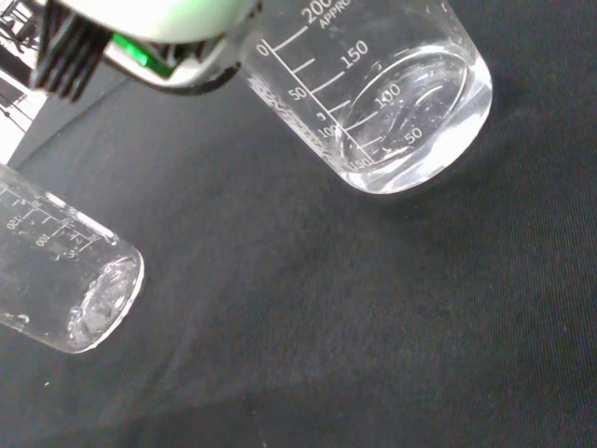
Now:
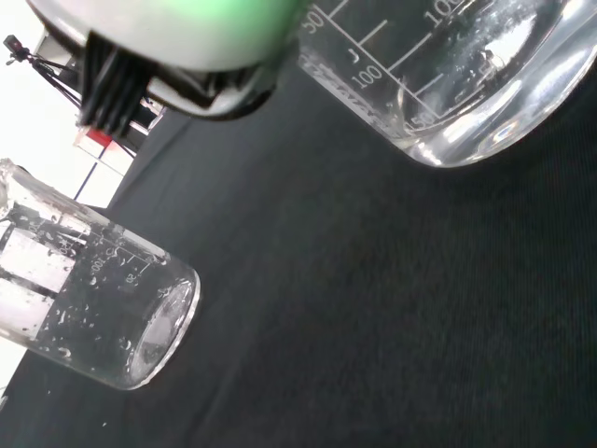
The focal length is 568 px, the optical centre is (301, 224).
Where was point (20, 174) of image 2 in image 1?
out of view
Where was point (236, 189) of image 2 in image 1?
[172, 178]
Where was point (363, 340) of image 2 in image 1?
[309, 314]
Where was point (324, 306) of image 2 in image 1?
[273, 288]
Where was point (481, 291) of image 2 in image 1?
[397, 284]
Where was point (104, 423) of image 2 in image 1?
[46, 383]
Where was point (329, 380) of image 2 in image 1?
[282, 342]
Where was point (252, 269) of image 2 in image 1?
[199, 253]
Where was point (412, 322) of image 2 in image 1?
[347, 303]
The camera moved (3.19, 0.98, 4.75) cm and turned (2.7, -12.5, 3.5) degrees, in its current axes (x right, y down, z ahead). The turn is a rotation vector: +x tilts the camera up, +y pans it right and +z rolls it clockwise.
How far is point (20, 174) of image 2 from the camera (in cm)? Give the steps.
Same point in image 1: out of view, so can't triangulate
Depth ≈ 22.6 cm
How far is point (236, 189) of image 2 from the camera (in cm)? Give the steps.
Same point in image 1: (172, 178)
Lens distortion: small
With the camera's turn undone = (172, 178) rotated by (-2.7, 12.5, -3.5) degrees = (297, 210)
Disparity in x = 297 - 236 = 61 px
Pixels from centre = 297 - 301 = -4 px
Depth = (focal length * move right - pixels from centre * move ahead) / disparity = (568 * 3.19 - (-4) * 4.75) / 61 = (1811.92 - (-19)) / 61 = 1830.92 / 61 = 30.0 cm
